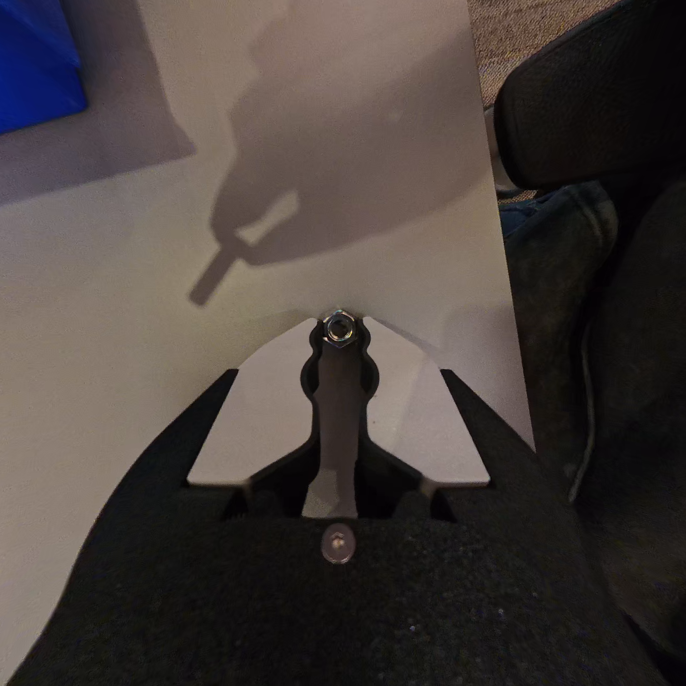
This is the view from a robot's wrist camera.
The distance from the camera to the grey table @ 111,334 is 14.9 cm.
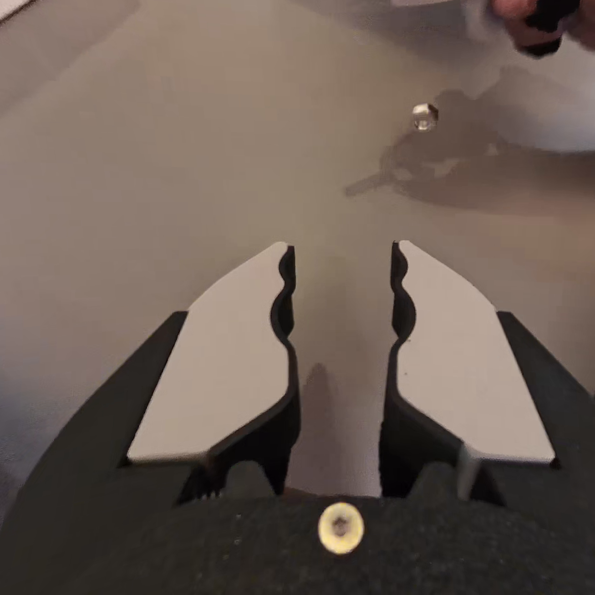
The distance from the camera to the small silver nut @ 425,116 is 22.8 cm.
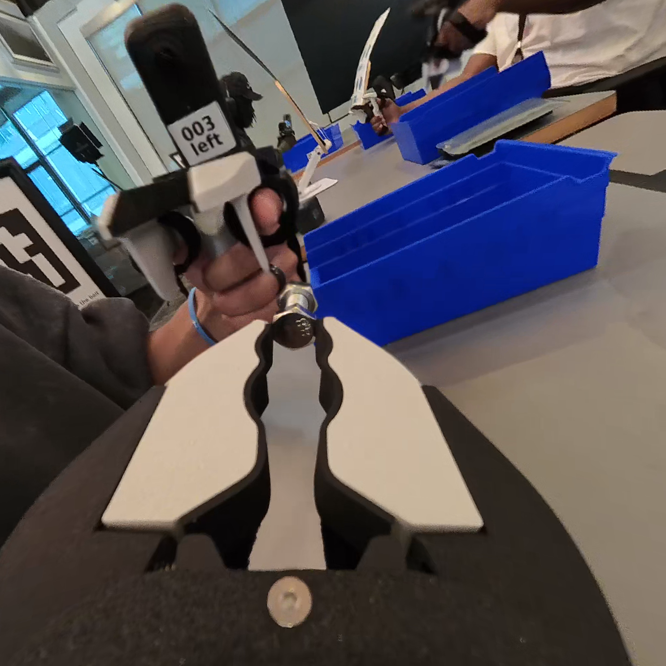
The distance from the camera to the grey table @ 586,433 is 24.8 cm.
